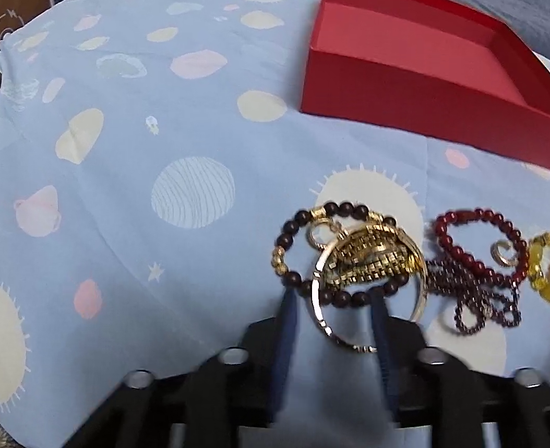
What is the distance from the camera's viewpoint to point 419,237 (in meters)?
0.159

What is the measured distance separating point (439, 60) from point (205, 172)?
10.63 inches

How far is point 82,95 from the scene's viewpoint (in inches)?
8.44

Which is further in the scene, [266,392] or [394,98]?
[394,98]

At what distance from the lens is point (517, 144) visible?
0.185 meters

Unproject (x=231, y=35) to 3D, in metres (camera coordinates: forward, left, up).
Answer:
(0.267, 0.048, 0.176)

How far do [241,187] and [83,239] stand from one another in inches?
3.62

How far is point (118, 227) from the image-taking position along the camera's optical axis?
0.155m

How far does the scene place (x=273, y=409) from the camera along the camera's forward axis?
0.223 feet

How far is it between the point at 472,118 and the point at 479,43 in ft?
0.848

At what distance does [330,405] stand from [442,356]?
0.064m

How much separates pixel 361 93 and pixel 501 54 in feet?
0.947

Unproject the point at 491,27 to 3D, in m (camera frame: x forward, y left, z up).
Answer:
(0.291, -0.273, 0.261)

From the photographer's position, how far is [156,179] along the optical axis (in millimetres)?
172

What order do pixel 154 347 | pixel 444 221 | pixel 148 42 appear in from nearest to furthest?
pixel 154 347, pixel 444 221, pixel 148 42

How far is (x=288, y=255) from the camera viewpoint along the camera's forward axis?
15.2 centimetres

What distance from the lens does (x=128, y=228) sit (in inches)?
6.08

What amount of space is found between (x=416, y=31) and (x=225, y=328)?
1.233ft

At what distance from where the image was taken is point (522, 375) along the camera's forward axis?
0.179 feet

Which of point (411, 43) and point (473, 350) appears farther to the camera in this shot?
point (411, 43)

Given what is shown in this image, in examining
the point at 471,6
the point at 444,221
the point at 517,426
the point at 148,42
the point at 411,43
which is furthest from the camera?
the point at 471,6

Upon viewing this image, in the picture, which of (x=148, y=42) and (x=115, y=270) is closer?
(x=115, y=270)

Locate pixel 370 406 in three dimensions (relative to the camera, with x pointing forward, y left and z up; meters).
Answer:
(0.114, -0.037, -0.077)
